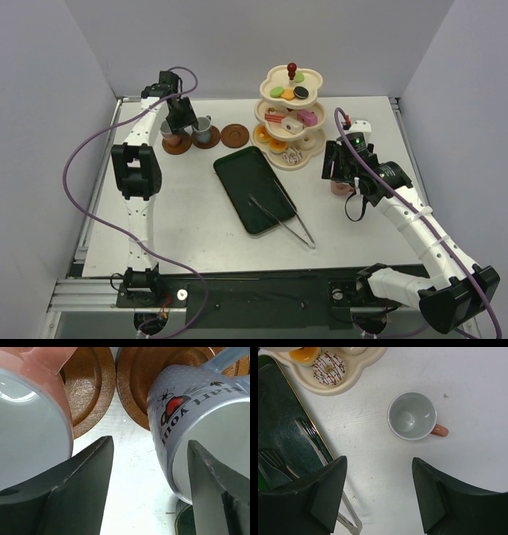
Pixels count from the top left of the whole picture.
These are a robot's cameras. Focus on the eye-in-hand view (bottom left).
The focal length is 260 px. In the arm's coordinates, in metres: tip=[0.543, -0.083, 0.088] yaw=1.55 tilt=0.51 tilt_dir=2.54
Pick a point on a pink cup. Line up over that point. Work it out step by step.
Pink cup: pixel (6, 407)
Spot straight below the gripper: (148, 443)
Error right in the image ≈ -0.082 m
Error up in the image ≈ 0.010 m
Image right, in the arm's axes = (cos(yaw), sin(yaw)) = (cos(1.55), sin(1.55)) = (0.021, 1.000)
Image up, in the arm's axes = (-sin(yaw), cos(yaw)) = (-1.000, 0.021)
Move = error right × image right + error up × image up = -0.082 × (0.021, 1.000) + 0.010 × (-1.000, 0.021) = (-0.012, -0.082) m
New position = tip + move = (0.543, -0.083) + (-0.012, -0.082) = (0.531, -0.165) m
Distance to move = √((-0.012)² + (-0.082)²) = 0.083 m
Lined up already (within 0.02 m)? 0.083 ≥ 0.02, so no
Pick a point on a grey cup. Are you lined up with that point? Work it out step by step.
Grey cup: pixel (212, 420)
Spot straight below the gripper: (148, 443)
Error right in the image ≈ 0.049 m
Error up in the image ≈ -0.002 m
Image right, in the arm's axes = (cos(yaw), sin(yaw)) = (cos(1.55), sin(1.55)) = (0.021, 1.000)
Image up, in the arm's axes = (-sin(yaw), cos(yaw)) = (-1.000, 0.021)
Move = error right × image right + error up × image up = 0.049 × (0.021, 1.000) + (-0.002) × (-1.000, 0.021) = (0.003, 0.049) m
New position = tip + move = (0.543, -0.083) + (0.003, 0.049) = (0.546, -0.034) m
Distance to move = √(0.003² + 0.049²) = 0.049 m
Lined up (within 0.02 m)? 0.049 ≥ 0.02, so no
